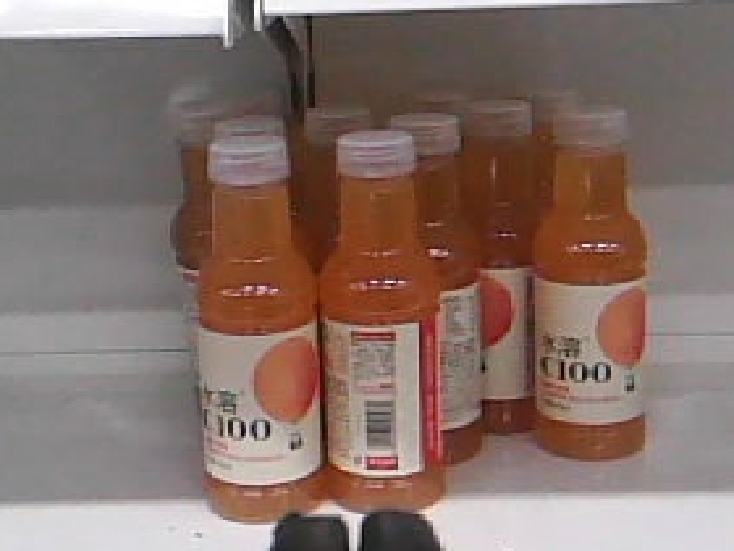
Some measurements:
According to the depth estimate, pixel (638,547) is 25 inches from the camera.
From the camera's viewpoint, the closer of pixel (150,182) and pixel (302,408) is pixel (302,408).
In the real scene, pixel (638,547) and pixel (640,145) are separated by 12 inches, point to point.
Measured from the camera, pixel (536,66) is 33 inches away.
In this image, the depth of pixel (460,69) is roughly 33 inches.
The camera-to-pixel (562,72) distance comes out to 33 inches.
